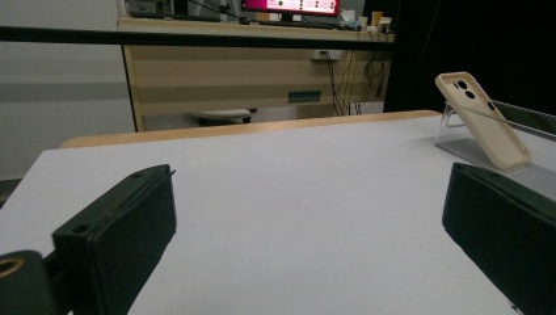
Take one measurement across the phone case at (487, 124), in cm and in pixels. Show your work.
Real size ~ 17.4 cm
Opposite edges: (449, 73), (517, 165)
Apparent size = sqrt((517 - 449)**2 + (165 - 73)**2) = 114 px
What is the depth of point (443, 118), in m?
0.44
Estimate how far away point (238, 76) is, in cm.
146.3
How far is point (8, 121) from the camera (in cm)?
115.0
